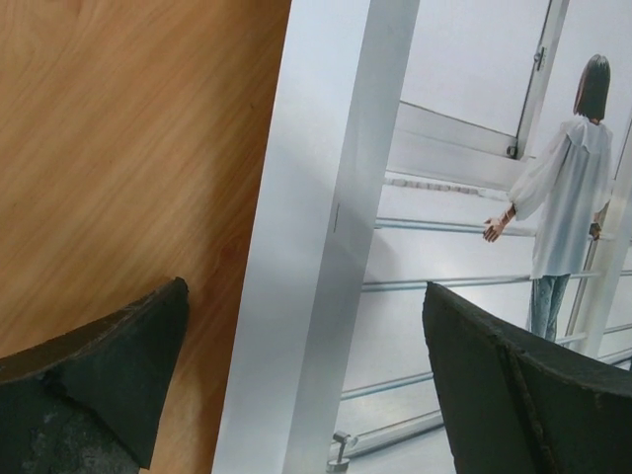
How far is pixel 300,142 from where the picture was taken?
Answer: 0.137m
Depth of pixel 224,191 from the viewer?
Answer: 0.155m
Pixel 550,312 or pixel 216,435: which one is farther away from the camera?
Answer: Pixel 550,312
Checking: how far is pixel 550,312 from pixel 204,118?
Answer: 0.188m
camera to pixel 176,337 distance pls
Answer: 0.134m
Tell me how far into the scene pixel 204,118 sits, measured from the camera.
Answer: 0.151m
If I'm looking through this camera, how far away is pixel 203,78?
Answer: 0.150m
